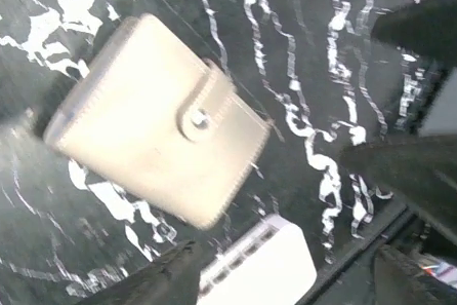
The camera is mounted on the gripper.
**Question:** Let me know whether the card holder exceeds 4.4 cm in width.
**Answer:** yes

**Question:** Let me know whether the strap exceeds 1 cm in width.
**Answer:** yes

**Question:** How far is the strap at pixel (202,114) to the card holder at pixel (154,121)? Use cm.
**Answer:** 2.6 cm

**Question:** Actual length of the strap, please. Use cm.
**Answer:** 4.1 cm

